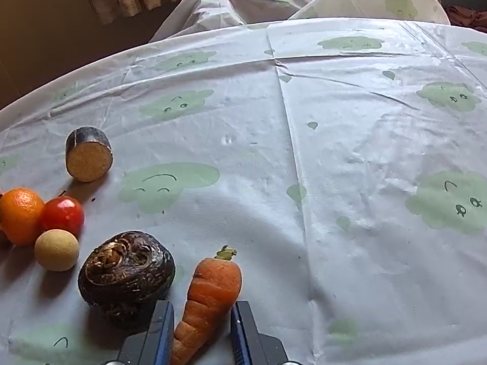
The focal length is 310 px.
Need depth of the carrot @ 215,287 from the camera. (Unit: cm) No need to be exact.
Roughly 12 cm from the viewpoint.
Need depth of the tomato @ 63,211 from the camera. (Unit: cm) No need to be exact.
Roughly 18 cm from the viewpoint.
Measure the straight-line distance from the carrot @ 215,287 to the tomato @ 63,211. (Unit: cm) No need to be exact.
Best guess: 11 cm.
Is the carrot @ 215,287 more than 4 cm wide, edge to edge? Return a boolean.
False
